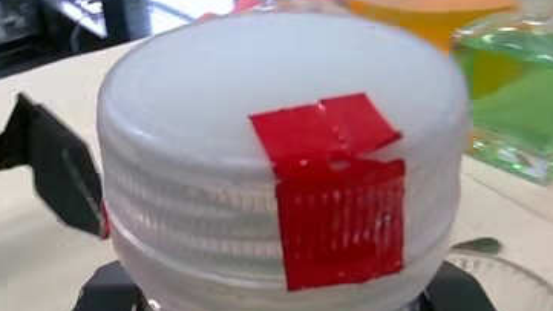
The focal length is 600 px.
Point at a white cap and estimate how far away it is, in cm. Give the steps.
Location: (192, 206)
Endpoints: (104, 180), (458, 180)
Span in the image = 458 - 104 = 354 px
True span: about 3.6 cm
Depth = focal length * true span / span in the image = 600 * 3.6 / 354 = 6.1 cm
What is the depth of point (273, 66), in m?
0.065
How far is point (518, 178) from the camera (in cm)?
41.1
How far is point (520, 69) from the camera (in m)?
0.376
